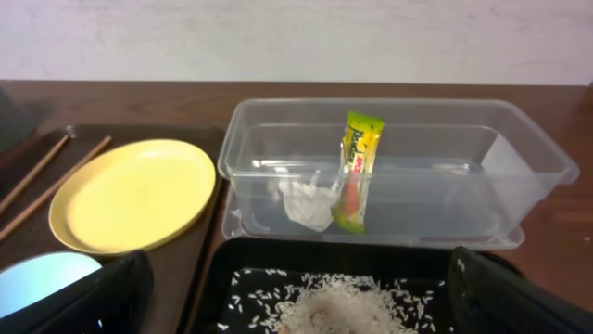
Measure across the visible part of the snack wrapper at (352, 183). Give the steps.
Real span: about 13.0 cm
Edges: (344, 228), (366, 116)
Apparent span = sqrt((366 - 344)^2 + (228 - 116)^2) = 114 px
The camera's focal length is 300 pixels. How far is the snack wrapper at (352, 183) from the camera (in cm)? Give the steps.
Depth = focal length * real span / apparent span = 300 * 13.0 / 114 = 34.2 cm
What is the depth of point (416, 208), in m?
0.283
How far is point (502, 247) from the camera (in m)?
0.310
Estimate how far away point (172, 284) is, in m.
0.288
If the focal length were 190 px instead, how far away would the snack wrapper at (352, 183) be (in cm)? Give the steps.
Depth = focal length * real span / apparent span = 190 * 13.0 / 114 = 21.7 cm
